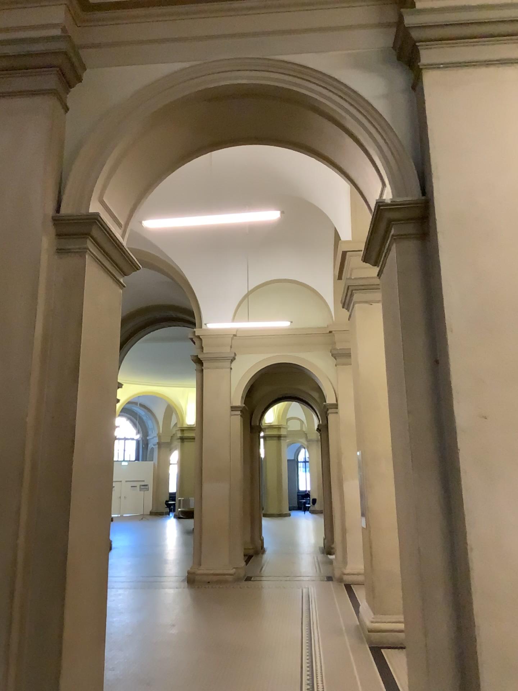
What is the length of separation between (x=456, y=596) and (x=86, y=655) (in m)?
1.97

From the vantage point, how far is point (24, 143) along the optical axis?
330 cm

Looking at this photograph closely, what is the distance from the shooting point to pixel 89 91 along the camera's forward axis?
11.6ft

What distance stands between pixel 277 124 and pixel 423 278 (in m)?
1.47

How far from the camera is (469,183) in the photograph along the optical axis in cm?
300

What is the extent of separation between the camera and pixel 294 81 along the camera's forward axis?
343cm

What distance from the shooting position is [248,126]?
3.83m

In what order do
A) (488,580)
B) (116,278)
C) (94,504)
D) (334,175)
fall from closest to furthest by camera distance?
(488,580), (94,504), (116,278), (334,175)

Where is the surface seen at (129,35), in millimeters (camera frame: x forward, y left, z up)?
(3604, 806, 1903)

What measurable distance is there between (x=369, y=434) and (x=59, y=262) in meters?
2.25

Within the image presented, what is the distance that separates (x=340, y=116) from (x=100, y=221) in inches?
61.4

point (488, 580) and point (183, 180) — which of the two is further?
point (183, 180)

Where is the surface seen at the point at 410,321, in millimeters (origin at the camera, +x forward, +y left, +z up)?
(3150, -836, 93)

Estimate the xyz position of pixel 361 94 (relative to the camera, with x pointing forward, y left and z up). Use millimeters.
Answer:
(3389, -612, 1439)

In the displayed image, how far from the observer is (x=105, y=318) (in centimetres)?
356

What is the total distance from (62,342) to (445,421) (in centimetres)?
205

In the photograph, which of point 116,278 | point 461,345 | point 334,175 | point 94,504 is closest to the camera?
point 461,345

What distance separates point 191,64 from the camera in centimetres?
354

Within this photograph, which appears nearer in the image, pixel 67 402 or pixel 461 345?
pixel 461 345

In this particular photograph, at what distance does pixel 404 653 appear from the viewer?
3.10m

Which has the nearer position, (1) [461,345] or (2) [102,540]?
(1) [461,345]

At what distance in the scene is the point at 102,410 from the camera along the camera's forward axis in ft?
11.4

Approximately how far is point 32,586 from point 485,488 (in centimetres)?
220
